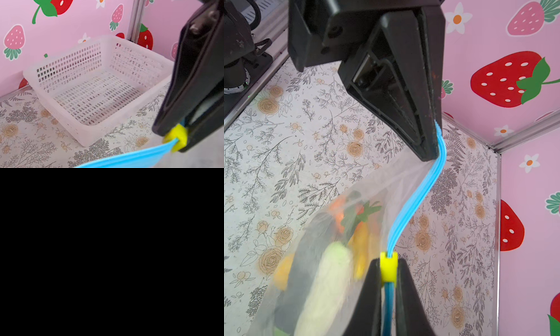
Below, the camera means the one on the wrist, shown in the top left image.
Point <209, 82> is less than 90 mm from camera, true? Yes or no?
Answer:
No.
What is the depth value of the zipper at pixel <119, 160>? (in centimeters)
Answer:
Depth: 10.7 cm.
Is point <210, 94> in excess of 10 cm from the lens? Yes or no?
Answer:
Yes.
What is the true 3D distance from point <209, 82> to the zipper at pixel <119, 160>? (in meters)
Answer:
About 0.057 m apart.
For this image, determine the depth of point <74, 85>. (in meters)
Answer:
The camera is 0.662 m from point <74, 85>.
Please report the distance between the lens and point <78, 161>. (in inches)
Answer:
Around 18.5 in.
